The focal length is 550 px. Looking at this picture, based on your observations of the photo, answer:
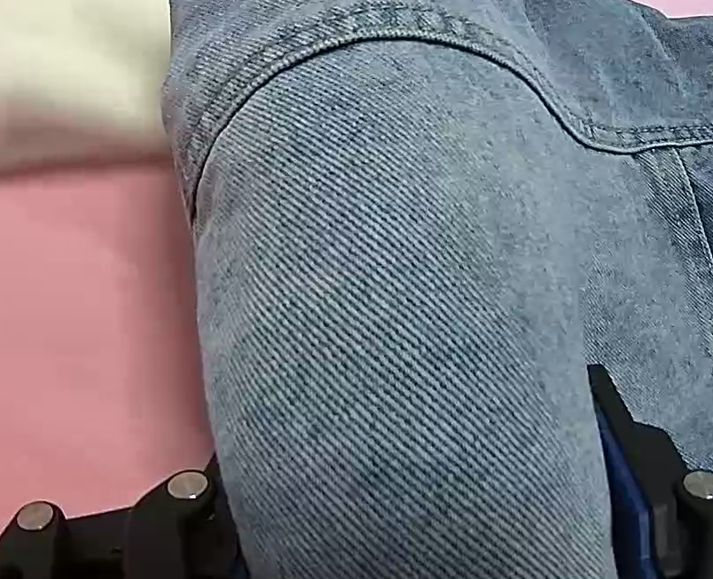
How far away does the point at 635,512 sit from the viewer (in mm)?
68

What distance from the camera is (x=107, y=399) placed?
28.0cm

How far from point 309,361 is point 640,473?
54mm

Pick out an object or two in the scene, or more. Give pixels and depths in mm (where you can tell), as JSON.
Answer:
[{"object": "blue denim garment", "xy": [440, 172]}, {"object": "folded white cloth", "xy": [66, 38], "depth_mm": 299}]

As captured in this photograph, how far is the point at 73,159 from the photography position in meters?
0.31

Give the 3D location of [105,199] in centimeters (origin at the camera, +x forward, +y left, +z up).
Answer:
(32.3, 16.3, 5.4)

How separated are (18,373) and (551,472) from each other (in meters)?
0.31

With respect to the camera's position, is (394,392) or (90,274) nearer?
(394,392)

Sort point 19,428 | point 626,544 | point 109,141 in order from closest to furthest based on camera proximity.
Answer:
point 626,544
point 19,428
point 109,141

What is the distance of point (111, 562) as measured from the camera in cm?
7.1

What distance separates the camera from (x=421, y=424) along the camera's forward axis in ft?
0.23

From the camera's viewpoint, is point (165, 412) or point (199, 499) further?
point (165, 412)

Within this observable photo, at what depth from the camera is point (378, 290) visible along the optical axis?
7.7cm

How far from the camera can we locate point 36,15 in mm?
293

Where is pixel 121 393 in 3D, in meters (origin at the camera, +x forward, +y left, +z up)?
(0.282, 0.132, -0.059)

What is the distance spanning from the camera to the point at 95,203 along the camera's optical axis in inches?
12.65

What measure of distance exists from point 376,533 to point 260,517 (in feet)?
0.06
